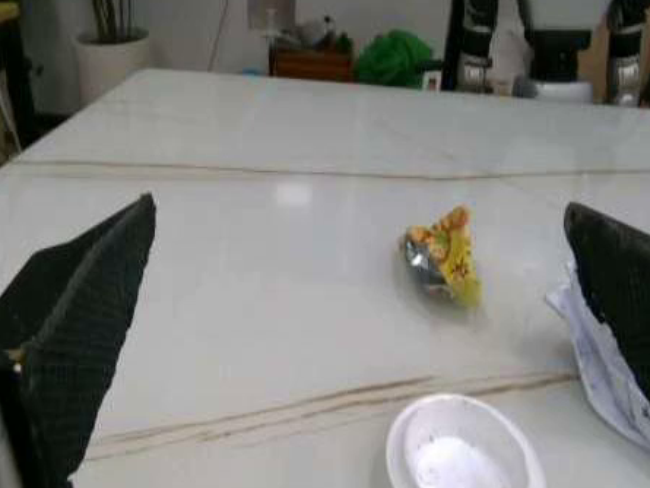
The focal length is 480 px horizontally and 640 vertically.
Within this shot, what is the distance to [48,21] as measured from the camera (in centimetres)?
261.6

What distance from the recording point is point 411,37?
7.218 feet

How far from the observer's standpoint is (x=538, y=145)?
28.52 inches

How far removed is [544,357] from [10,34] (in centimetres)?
178.0

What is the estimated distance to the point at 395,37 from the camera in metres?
2.222

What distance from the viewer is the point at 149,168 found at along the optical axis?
616 mm

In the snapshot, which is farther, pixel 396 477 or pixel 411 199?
pixel 411 199

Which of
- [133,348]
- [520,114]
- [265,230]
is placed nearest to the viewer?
[133,348]

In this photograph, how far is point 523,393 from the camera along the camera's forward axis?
0.373 meters

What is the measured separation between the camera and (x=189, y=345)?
393mm

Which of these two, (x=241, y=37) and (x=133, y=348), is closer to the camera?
(x=133, y=348)

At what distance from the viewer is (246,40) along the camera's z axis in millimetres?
2489

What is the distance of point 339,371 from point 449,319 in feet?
0.378

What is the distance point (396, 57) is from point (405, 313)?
6.114 feet

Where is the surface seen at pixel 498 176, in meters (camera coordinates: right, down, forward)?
(0.235, -0.070, 0.641)

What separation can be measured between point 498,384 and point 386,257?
15.5 centimetres

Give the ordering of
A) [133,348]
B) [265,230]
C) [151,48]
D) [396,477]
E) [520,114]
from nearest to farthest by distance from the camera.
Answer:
[396,477]
[133,348]
[265,230]
[520,114]
[151,48]

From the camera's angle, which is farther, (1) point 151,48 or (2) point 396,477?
(1) point 151,48

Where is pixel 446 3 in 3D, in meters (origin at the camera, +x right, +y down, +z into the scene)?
(0.610, -0.908, 2.328)

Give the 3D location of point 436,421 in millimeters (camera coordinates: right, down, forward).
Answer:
(77, 91, 336)

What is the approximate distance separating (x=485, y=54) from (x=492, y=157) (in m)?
0.389

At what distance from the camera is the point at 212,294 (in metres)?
0.440

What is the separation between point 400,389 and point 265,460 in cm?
11.3
